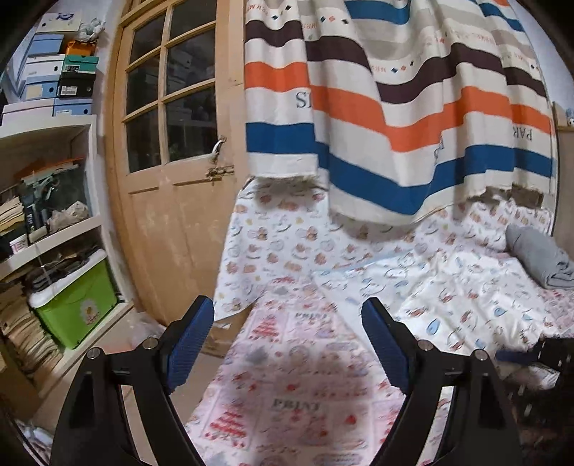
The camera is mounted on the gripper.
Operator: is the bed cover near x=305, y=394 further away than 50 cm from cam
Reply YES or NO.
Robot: NO
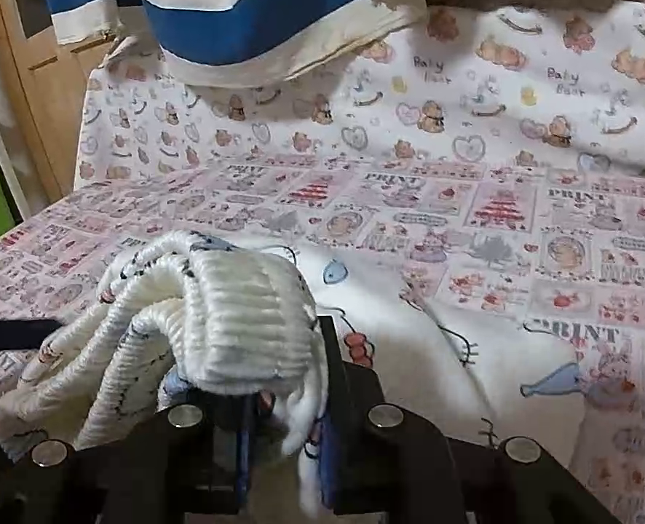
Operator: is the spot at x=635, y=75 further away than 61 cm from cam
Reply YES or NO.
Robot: NO
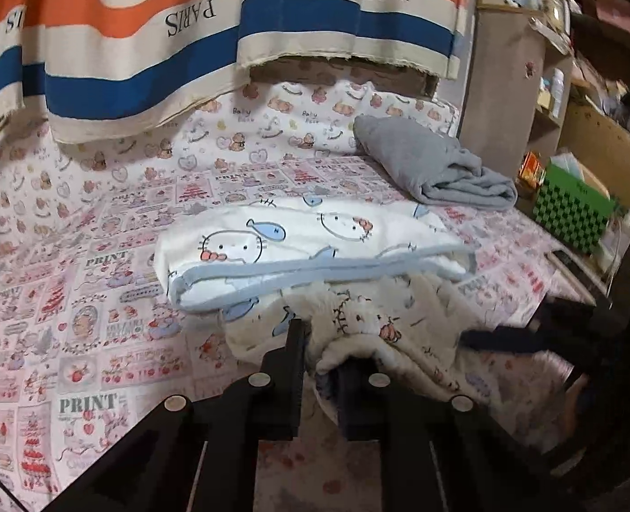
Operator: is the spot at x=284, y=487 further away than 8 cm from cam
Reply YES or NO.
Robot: YES
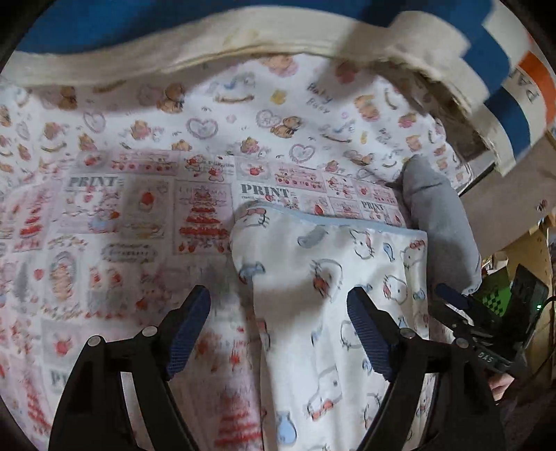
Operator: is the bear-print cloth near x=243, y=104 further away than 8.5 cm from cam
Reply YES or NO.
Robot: YES
